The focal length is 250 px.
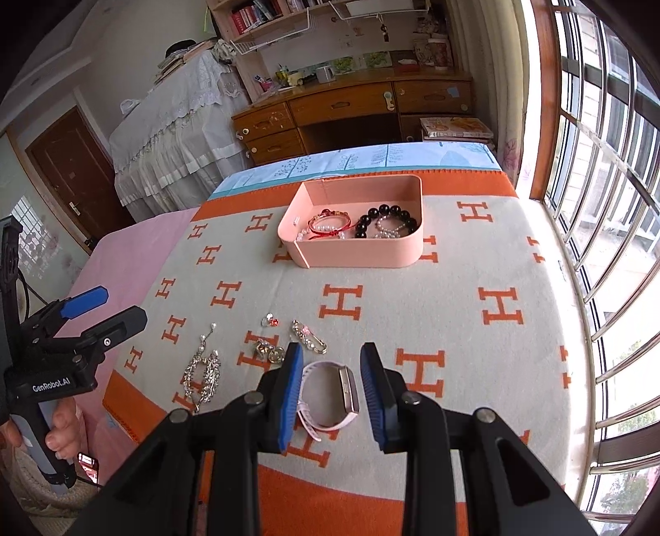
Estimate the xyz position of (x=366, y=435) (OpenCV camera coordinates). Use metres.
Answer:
(0.031, 0.131, 0.188)

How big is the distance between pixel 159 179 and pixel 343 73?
137.6 cm

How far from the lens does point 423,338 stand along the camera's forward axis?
0.742ft

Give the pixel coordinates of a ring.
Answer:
(270,320)

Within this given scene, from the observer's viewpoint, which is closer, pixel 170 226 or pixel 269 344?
pixel 269 344

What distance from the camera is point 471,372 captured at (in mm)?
192

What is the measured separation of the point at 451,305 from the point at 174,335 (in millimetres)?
377

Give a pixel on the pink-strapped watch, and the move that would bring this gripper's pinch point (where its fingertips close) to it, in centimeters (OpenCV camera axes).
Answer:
(330,392), offset (-0.1, 6.5, 9.2)

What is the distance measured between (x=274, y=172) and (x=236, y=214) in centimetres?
15.7

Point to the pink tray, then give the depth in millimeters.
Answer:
[359,252], 275 millimeters

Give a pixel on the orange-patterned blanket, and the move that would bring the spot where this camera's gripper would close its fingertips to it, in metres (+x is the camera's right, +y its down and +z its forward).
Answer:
(413, 305), offset (0.084, -0.014, 0.121)

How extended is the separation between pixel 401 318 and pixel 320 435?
0.138 metres

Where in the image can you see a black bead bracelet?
(386, 225)

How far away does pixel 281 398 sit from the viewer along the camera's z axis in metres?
0.077

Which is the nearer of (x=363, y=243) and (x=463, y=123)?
(x=363, y=243)

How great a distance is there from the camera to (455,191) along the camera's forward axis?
332mm

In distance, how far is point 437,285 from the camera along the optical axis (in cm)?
25.5

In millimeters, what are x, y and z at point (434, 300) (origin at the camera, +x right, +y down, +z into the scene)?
(107, 17, 246)

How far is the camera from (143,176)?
1384mm

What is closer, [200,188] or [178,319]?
[178,319]

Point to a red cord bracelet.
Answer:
(330,225)

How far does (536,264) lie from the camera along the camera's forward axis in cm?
22.5

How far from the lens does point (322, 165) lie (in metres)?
0.494
